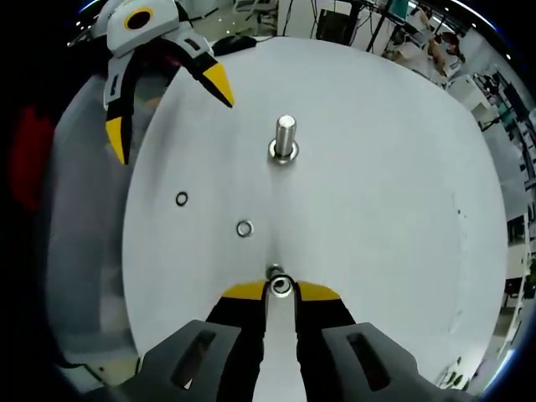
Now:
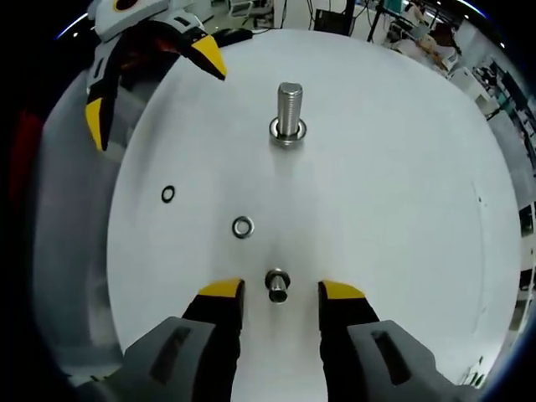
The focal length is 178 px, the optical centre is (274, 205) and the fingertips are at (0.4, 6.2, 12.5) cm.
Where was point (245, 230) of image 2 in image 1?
[246, 231]
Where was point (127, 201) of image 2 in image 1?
[143, 202]
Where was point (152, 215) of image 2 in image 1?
[166, 217]
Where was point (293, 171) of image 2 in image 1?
[286, 184]
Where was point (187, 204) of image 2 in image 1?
[198, 209]
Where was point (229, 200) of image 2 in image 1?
[234, 207]
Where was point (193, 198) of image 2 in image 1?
[203, 203]
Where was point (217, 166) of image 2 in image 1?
[223, 177]
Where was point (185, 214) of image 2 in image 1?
[196, 217]
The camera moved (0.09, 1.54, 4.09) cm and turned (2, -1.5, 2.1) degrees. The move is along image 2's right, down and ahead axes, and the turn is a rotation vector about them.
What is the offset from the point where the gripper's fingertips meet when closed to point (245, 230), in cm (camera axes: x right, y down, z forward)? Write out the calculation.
In image 1: (246, 231)
Lens distortion: small
Corrected for the turn = (246, 231) rotated by (-2, 1.5, -2.1) degrees = (252, 238)
Disparity in y = 238 − 230 = 8 px, too small to triangulate
Estimated depth ≈ 15.1 cm
Right of the camera = (x − centre x) × depth / focal length = (245 − 274) × 15.1 / 178 = -2.5 cm
Down from the camera = (y − centre y) × depth / focal length = (230 − 205) × 15.1 / 178 = 2.1 cm
From the fingertips = (right, down, depth) − fingertips = (-2.5, 2.1, 15.1) − (0.4, 6.2, 12.5) = (-2.9, -4.1, 2.6) cm
If I closed now, would that point be between the fingertips? no
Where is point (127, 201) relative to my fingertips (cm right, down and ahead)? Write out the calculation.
In image 1: (143, 202)
Lens distortion: too large to triangulate
Estimated depth ≈ 16.3 cm
Right of the camera ≈ -17.9 cm
Down from the camera ≈ -0.5 cm
From the fingertips = (right, down, depth) − fingertips = (-17.9, -0.5, 16.3) − (0.4, 6.2, 12.5) = (-18.3, -6.7, 3.8) cm
If I closed now, would that point be between the fingertips? no
